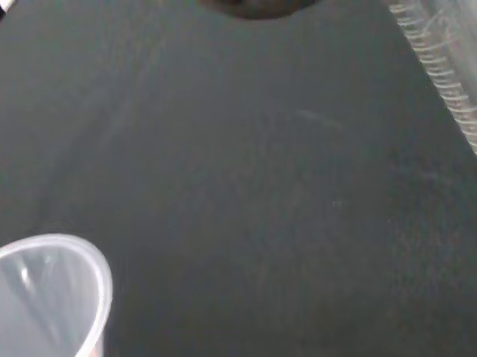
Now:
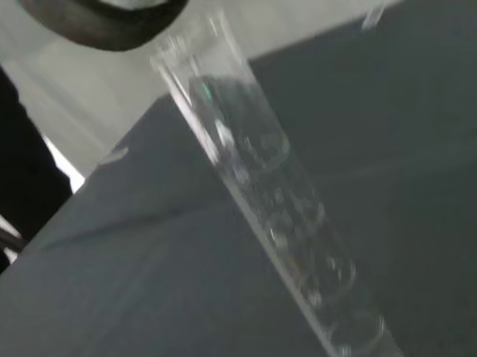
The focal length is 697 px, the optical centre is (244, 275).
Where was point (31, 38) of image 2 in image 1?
out of view
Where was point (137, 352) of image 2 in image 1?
[196, 93]
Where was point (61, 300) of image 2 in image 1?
[95, 35]
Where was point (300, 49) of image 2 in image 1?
out of view
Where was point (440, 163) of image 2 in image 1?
out of view
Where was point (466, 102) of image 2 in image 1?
out of view
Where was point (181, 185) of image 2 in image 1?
out of view
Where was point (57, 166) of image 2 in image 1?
out of view
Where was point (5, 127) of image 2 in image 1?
out of view
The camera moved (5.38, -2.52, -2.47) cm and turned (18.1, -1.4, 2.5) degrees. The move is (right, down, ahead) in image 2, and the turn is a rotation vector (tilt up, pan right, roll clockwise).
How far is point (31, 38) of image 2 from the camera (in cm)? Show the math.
Match in image 1: out of view, so can't triangulate
Depth by eye ~ 120.7 cm
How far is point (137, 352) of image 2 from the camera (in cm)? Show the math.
Match in image 1: (196, 93)
Lens distortion: small
With the camera's turn undone = (196, 93) rotated by (-18.1, 1.4, -2.5) degrees = (212, 319)
Shift in x = 212 - 137 = 75 px
Pixels from centre = 212 - 244 = -32 px
Depth = (focal length * move right - pixels from centre * move ahead) / shift = (697 * 5.38 - (-32) * (-2.47)) / 75 = (3749.86 - 79.04) / 75 = 3670.82 / 75 = 48.9 cm
